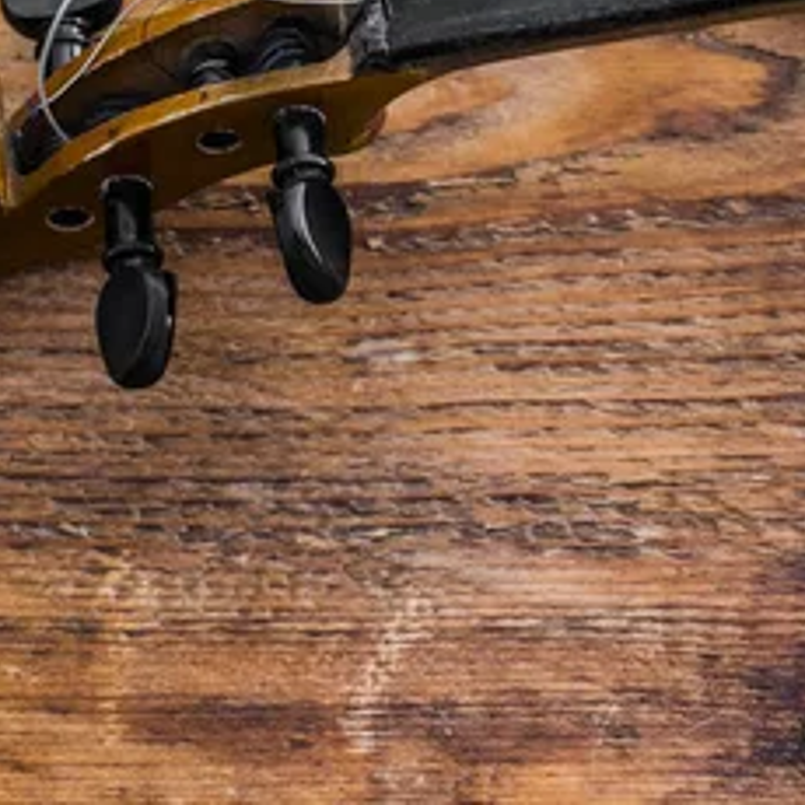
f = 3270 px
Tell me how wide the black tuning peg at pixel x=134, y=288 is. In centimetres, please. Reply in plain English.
My estimate is 1.3cm.

